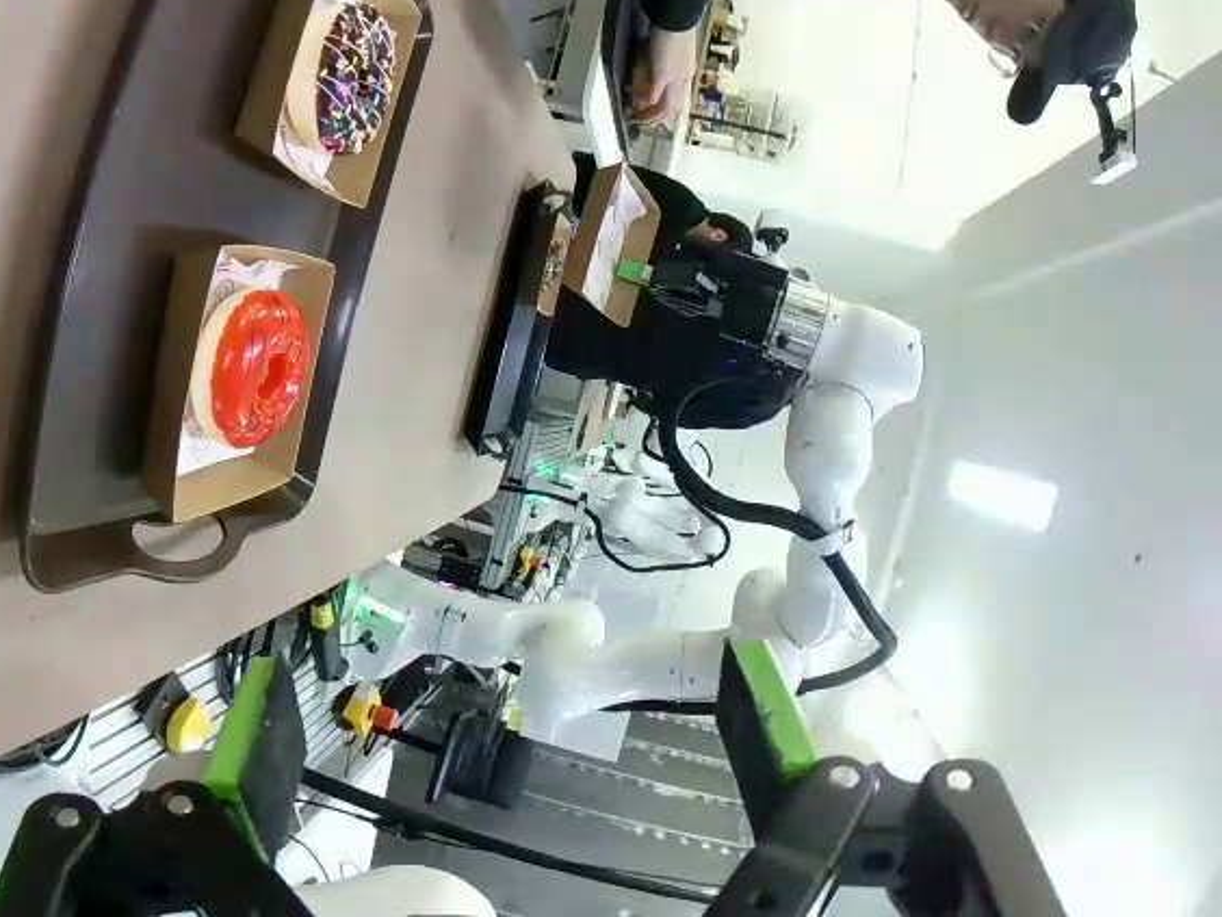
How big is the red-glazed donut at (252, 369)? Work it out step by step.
Real span ≈ 8.8 cm
Edge pixels: (236, 447), (267, 292)
Span in the image = √((267 − 236)² + (447 − 292)²) = 158 px
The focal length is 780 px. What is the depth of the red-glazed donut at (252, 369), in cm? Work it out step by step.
Depth = focal length × real span ÷ span in the image = 780 × 8.8 ÷ 158 = 43.4 cm
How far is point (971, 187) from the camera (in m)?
4.297
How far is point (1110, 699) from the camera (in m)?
1.781
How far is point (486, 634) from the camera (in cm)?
118.8
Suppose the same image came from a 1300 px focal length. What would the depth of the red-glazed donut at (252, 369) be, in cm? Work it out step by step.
Depth = focal length × real span ÷ span in the image = 1300 × 8.8 ÷ 158 = 72.4 cm
